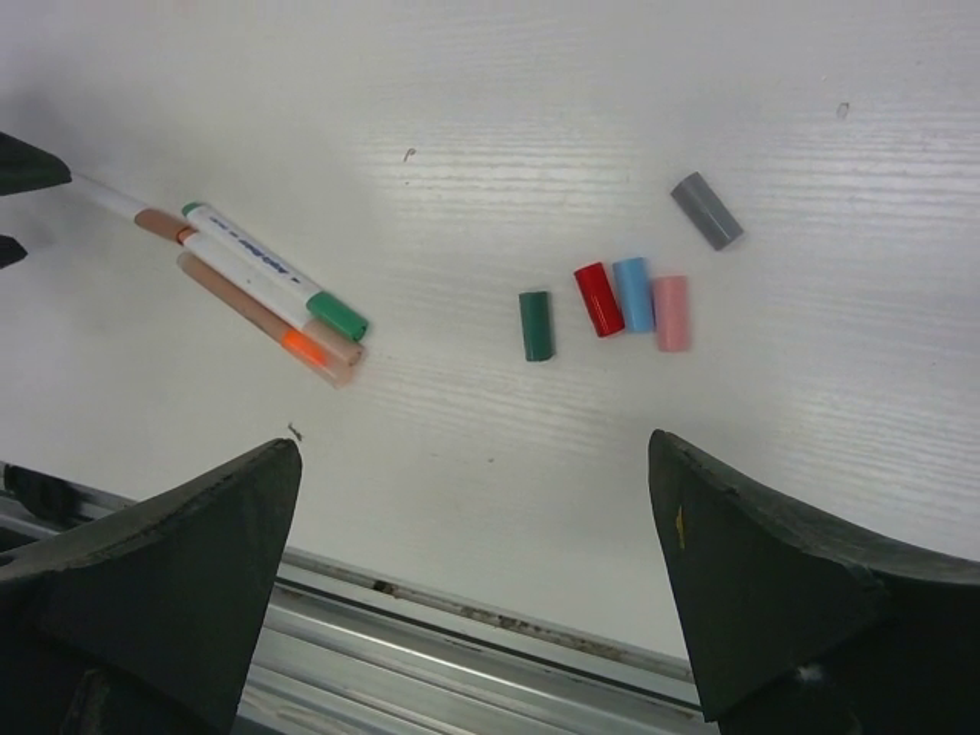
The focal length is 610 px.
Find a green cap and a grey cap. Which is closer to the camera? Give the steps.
Green cap: at (325, 307), depth ≈ 29.9 cm
Grey cap: at (695, 198), depth ≈ 23.3 cm
Depths: 23.3 < 29.9
Closer to the camera: grey cap
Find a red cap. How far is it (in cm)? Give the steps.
Position in the image: (593, 282)
Edges: (586, 265), (612, 333)
Size in the image = √((612 - 586)² + (333 - 265)²) = 73 px
Physical size ≈ 3.0 cm
Depth = focal length × physical size / size in the image = 610 × 3.0 / 73 = 25.1 cm
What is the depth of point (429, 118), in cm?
27.3
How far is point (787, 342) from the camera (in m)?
0.238
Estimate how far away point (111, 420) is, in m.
0.379
